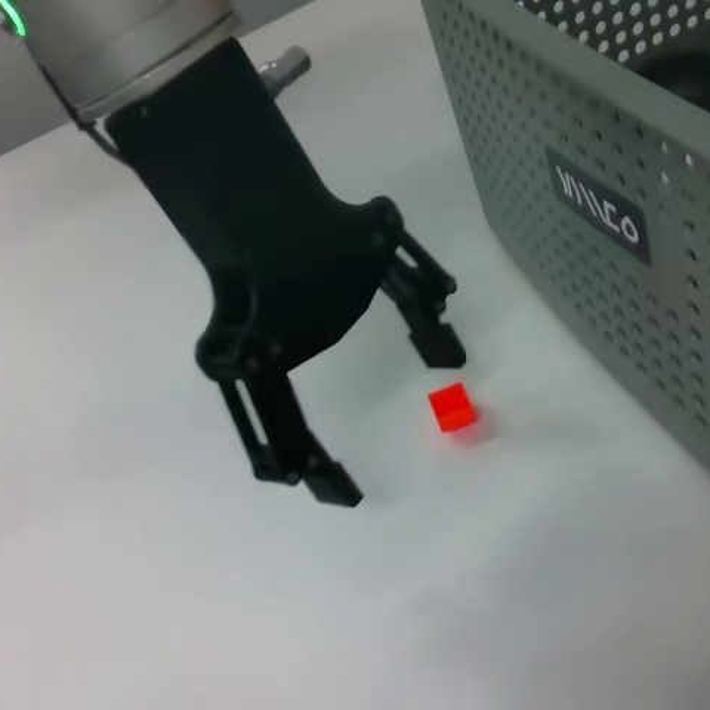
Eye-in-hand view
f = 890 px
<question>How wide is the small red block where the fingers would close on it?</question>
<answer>~0.6 inches.</answer>
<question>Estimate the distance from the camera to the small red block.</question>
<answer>~14.5 inches.</answer>
